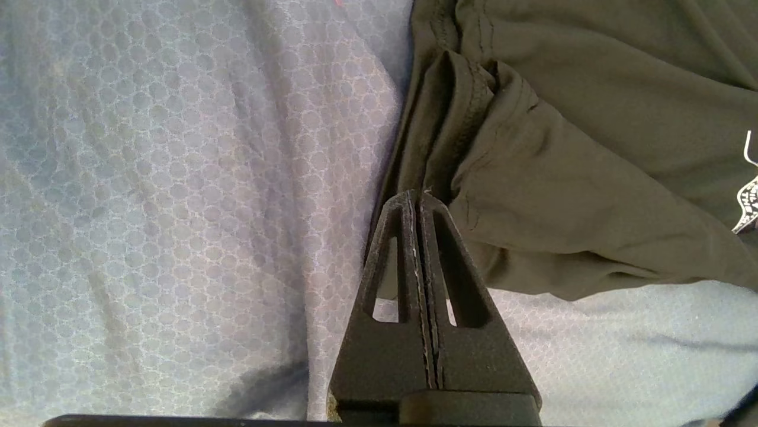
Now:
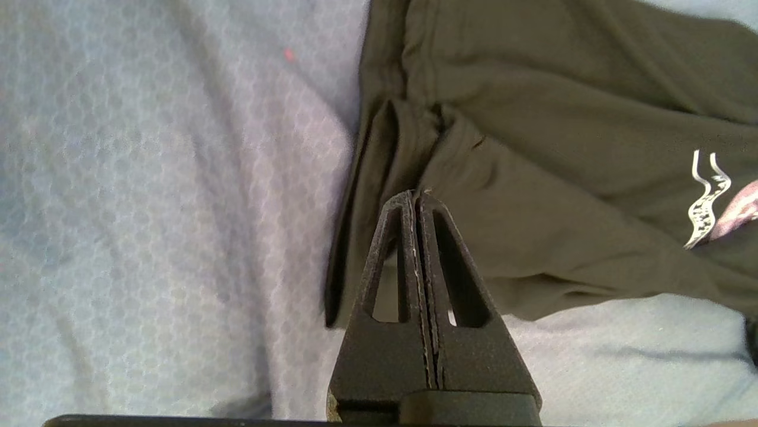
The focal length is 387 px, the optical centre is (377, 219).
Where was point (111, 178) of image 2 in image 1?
[146, 126]
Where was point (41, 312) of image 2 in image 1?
[73, 266]
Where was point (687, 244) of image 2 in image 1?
[733, 229]
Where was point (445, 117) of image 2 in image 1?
[501, 75]
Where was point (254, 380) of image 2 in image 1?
[287, 348]
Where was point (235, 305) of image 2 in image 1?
[270, 269]
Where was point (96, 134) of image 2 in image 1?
[132, 78]
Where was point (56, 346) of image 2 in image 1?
[88, 302]
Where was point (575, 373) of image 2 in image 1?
[607, 358]
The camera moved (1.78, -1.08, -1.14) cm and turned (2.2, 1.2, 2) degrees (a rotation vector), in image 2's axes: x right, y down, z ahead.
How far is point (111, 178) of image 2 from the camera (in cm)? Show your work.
In image 1: (146, 126)
Lens distortion: small
Without the rotation = (146, 126) rotated by (-2.2, -1.2, -2) degrees = (134, 149)
Parallax in y = 149 - 178 = -29 px
Pixels from centre = 149 - 219 = -70 px
Depth = (focal length * move down - pixels from centre * move ahead) / parallax = (387 * (-1.08) - (-70) * (-1.14)) / (-29) = (-417.96 - 79.8) / (-29) = -497.76 / (-29) = 17.2 cm
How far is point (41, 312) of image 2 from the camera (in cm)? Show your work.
In image 1: (73, 266)
Lens distortion: small
Without the rotation = (73, 266) rotated by (-2.2, -1.2, -2) degrees = (60, 293)
Parallax in x = 60 - 41 = 19 px
Pixels from centre = 60 - 377 = -317 px
Depth = (focal length * move right - pixels from centre * move ahead) / parallax = (387 * 1.78 - (-317) * (-1.14)) / 19 = (688.86 - 361.38) / 19 = 327.48 / 19 = 17.2 cm
